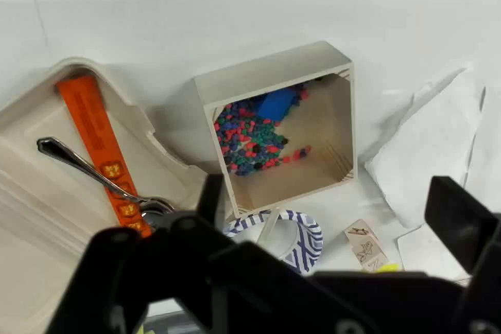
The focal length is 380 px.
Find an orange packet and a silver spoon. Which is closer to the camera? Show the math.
Orange packet: at (78, 88), depth: about 32.3 cm
Silver spoon: at (155, 207), depth: about 41.5 cm
Compare the depths: 32.3 < 41.5
Answer: orange packet
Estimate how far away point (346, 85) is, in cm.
34.0
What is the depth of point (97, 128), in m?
0.347
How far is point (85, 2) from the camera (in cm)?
29.9
